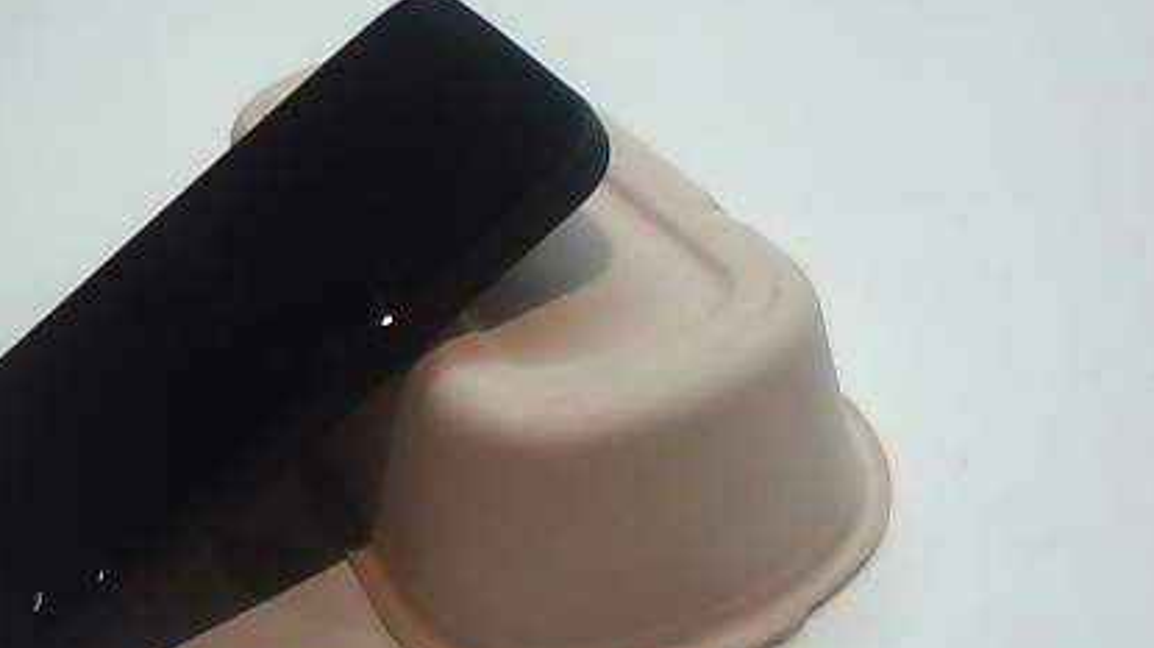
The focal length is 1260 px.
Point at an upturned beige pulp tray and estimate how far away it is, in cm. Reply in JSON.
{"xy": [640, 460], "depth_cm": 22.2}
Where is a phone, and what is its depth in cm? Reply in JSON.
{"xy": [237, 349], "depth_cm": 24.8}
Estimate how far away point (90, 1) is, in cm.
49.9
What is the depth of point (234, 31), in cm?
46.7
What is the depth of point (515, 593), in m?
0.232
